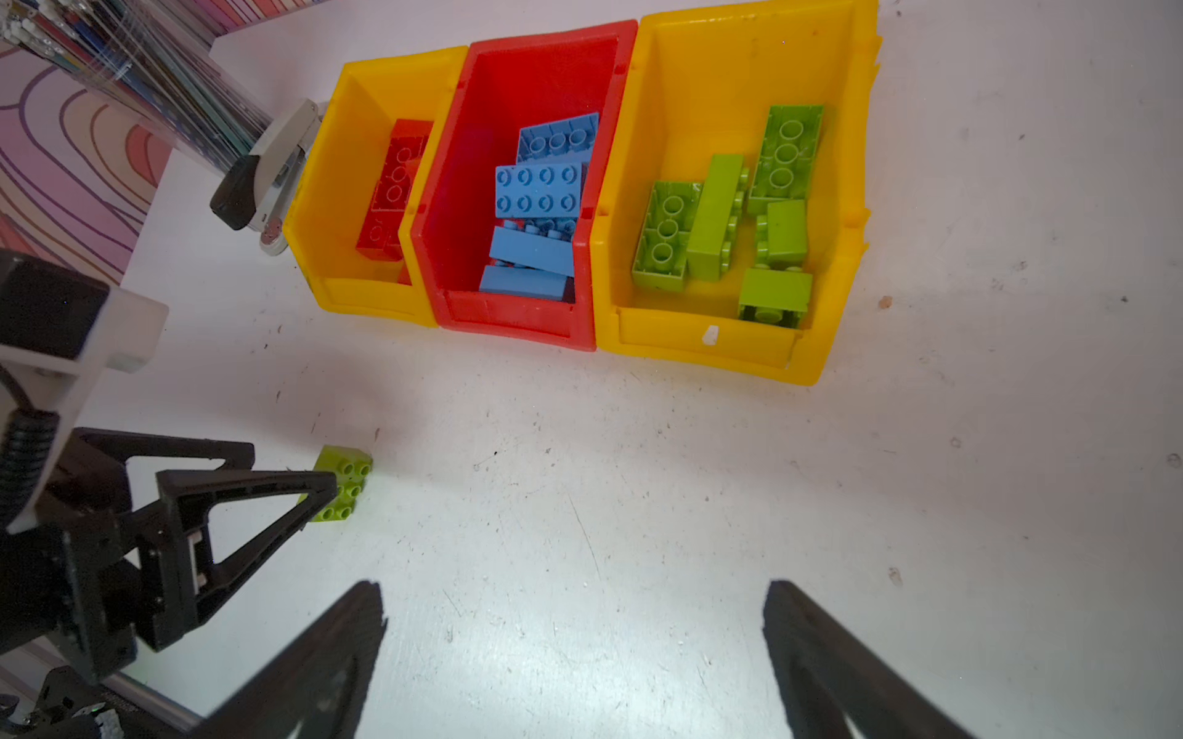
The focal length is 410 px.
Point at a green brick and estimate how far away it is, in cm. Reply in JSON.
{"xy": [721, 204], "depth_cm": 24.6}
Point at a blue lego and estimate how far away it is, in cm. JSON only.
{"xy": [540, 191], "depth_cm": 27.8}
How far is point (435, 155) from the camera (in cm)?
27.3
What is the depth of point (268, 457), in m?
0.361
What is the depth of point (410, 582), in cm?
29.0
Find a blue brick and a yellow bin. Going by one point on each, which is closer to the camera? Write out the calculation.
Blue brick: pixel (527, 283), depth ≈ 27.6 cm
Yellow bin: pixel (721, 63), depth ≈ 24.6 cm
Depths: 24.6 < 27.6
Closer to the camera: yellow bin
